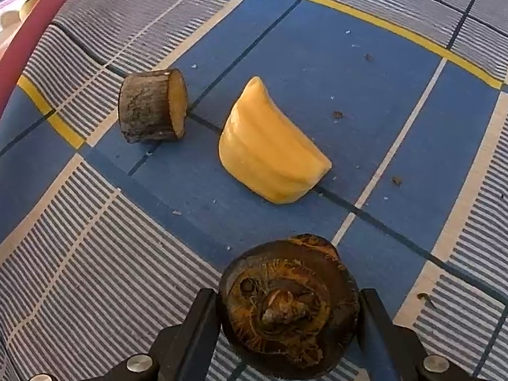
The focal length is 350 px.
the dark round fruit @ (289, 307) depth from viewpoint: 9.8 cm
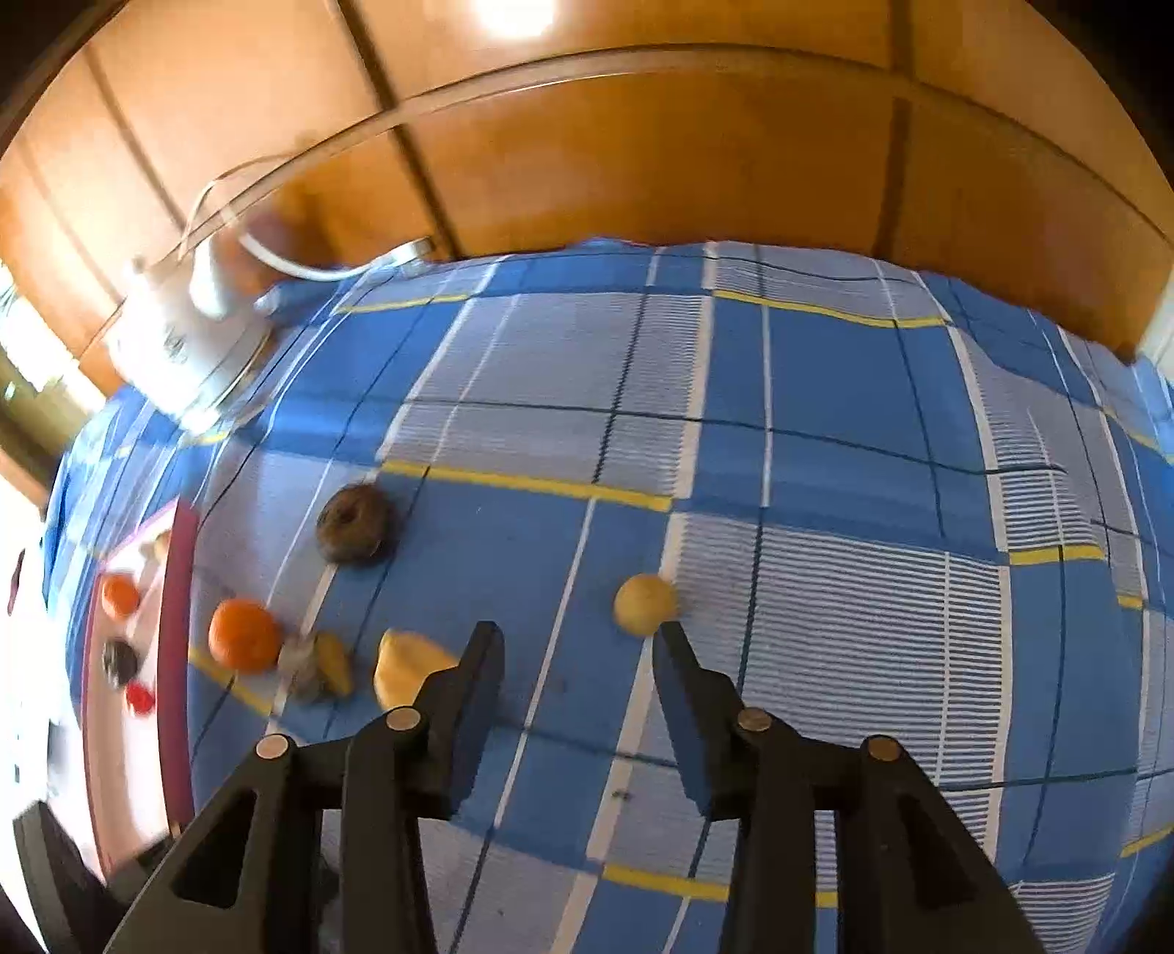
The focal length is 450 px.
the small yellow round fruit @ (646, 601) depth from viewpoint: 16.4 cm
